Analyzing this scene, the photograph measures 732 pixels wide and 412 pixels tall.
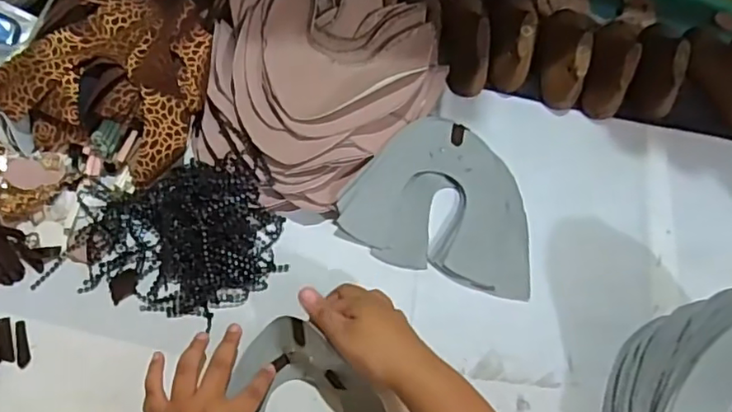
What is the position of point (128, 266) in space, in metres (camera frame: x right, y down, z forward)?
(-0.218, 0.055, 0.493)

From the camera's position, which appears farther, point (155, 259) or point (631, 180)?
point (631, 180)

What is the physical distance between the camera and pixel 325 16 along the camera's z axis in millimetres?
611

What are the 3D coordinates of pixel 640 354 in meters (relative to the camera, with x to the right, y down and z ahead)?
(0.227, 0.128, 0.531)

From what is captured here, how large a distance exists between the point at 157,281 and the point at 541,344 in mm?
353

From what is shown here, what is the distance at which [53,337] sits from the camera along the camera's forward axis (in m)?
0.450

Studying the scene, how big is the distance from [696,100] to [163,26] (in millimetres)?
587

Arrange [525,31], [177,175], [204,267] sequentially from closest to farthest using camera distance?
1. [204,267]
2. [177,175]
3. [525,31]

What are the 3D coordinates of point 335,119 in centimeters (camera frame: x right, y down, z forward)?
(-3.2, -7.9, 54.4)

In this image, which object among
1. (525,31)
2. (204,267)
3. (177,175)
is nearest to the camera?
(204,267)

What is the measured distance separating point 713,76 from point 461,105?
280mm

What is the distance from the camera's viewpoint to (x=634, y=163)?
0.677m

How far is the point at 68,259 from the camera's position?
0.483 m

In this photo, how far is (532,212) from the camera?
618 millimetres

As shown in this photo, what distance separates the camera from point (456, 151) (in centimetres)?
62.6

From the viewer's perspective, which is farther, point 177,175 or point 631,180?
point 631,180

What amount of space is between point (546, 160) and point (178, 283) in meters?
0.407

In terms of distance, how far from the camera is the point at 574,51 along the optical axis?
668 mm

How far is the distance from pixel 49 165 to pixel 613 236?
0.557m

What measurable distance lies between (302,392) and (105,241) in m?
0.227

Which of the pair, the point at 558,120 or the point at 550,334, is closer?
the point at 550,334

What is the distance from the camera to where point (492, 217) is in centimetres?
59.9

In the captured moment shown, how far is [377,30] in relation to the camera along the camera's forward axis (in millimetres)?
621
